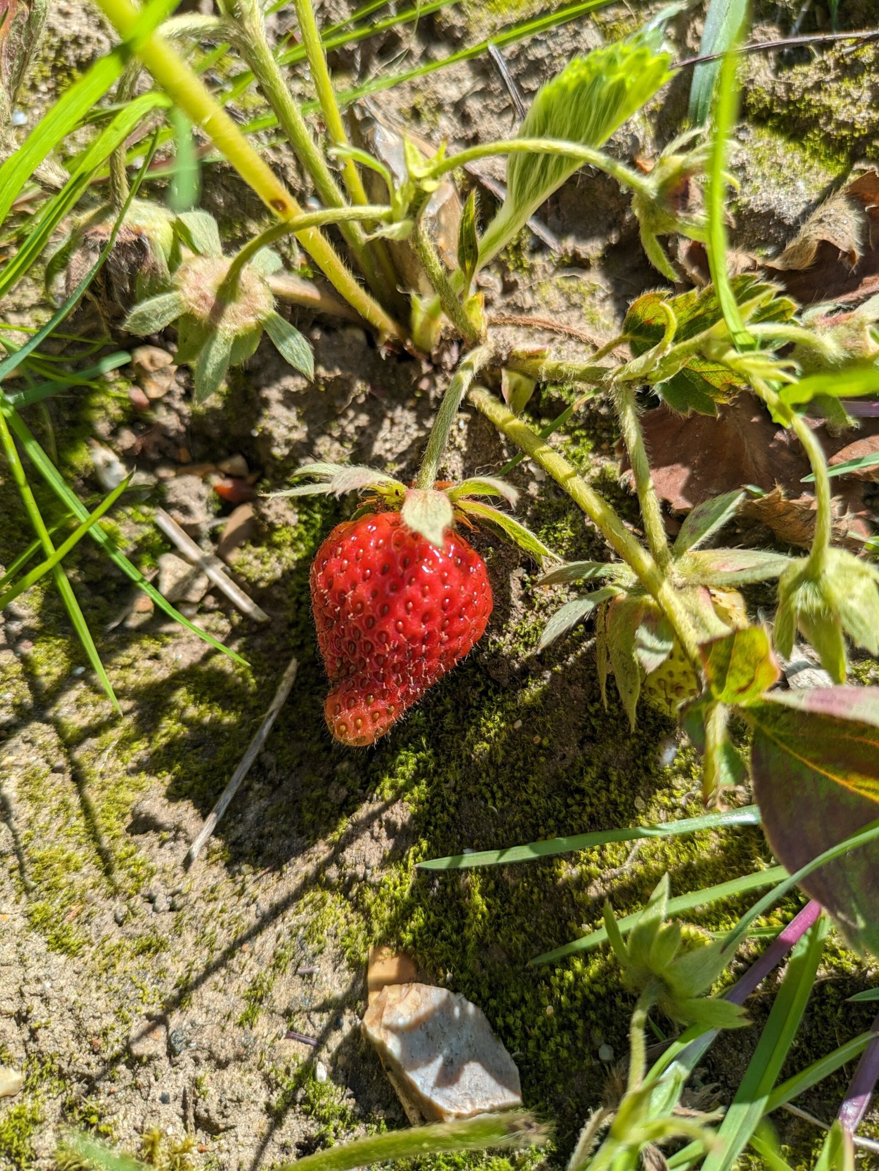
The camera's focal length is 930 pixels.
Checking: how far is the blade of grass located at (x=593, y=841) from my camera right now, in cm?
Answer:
about 12.1 centimetres
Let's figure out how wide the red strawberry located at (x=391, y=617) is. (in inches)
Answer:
about 0.9 inches
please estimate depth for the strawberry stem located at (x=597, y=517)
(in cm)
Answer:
about 12.5 centimetres
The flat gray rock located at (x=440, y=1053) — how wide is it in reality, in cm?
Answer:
about 1.5 centimetres
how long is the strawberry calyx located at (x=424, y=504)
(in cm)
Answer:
about 3.6 centimetres
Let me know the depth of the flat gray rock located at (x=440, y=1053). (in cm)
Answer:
about 11.8 centimetres
